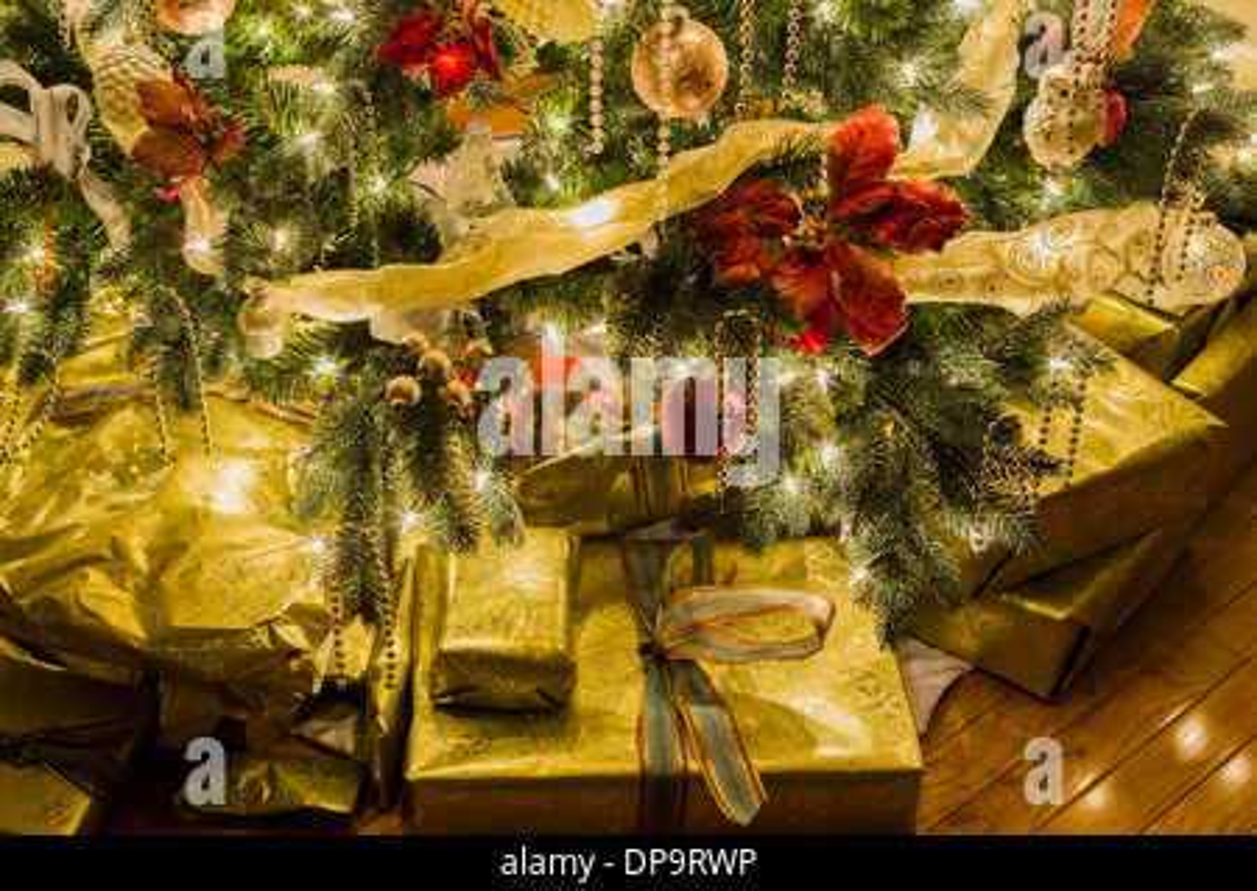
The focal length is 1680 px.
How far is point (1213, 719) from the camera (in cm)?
169.3
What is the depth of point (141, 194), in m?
1.32
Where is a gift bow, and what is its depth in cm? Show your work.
Position in the image: (691, 682)
Edge pixels: (677, 828), (708, 537)
Size in pixels = √((708 − 677)² + (828 − 537)²) = 293 px
True size ≈ 26.6 cm
Depth = focal length × true size / size in pixels = 1680 × 26.6 / 293 = 152.5 cm
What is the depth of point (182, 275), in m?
1.27
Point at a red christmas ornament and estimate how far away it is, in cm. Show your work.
Position in the image: (839, 238)
Edge pixels: (716, 277), (951, 196)
Size in pixels = √((951 − 716)² + (277 − 196)²) = 249 px
True size ≈ 18.2 cm
Depth = focal length × true size / size in pixels = 1680 × 18.2 / 249 = 122.8 cm
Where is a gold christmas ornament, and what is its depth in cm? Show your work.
Position in the image: (1065, 115)
Edge pixels: (1051, 168), (1082, 62)
Size in pixels = √((1082 − 1051)² + (168 − 62)²) = 110 px
True size ≈ 8.3 cm
Depth = focal length × true size / size in pixels = 1680 × 8.3 / 110 = 126.8 cm
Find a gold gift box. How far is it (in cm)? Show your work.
Position in the image: (596, 752)
Edge pixels: (412, 758), (903, 702)
Size in pixels = √((903 − 412)² + (758 − 702)²) = 494 px
True size ≈ 44.1 cm
Depth = focal length × true size / size in pixels = 1680 × 44.1 / 494 = 150.0 cm
